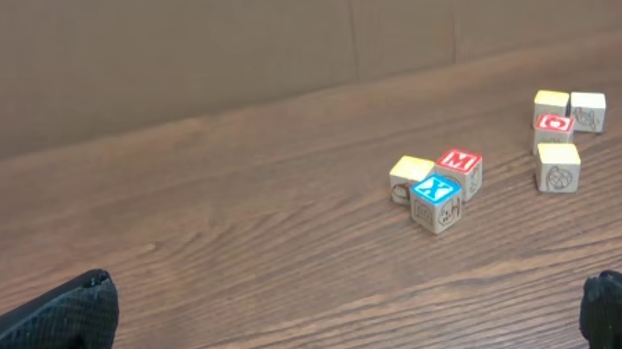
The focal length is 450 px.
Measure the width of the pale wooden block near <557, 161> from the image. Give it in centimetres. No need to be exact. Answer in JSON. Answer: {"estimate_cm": 3}
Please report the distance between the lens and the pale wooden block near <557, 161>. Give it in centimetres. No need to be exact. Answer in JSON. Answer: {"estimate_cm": 36}
